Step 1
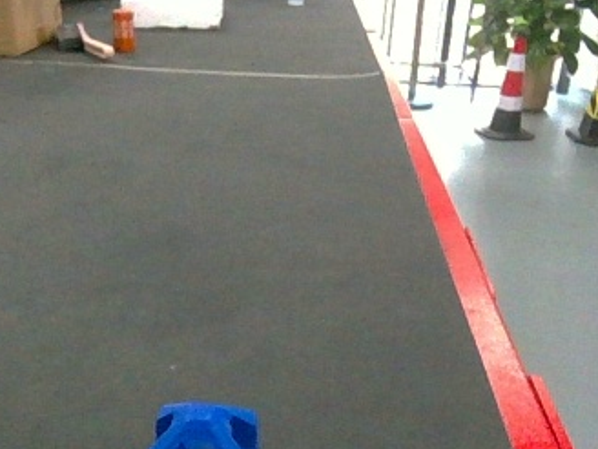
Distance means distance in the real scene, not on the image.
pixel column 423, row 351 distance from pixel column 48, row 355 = 0.272 metres
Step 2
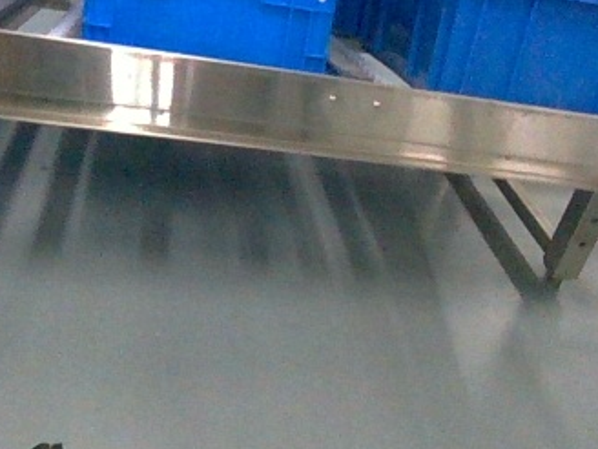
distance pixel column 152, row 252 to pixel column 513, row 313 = 0.622 metres
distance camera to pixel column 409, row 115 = 1.025 metres
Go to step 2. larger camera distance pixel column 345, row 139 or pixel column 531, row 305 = pixel column 531, row 305
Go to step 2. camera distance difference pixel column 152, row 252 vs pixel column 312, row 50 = 0.161 metres
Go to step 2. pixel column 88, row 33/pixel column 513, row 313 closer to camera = pixel column 88, row 33
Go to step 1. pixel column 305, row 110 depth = 1.181 metres
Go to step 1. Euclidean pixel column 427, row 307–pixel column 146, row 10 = 1.501 metres
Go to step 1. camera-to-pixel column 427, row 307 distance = 0.601 metres
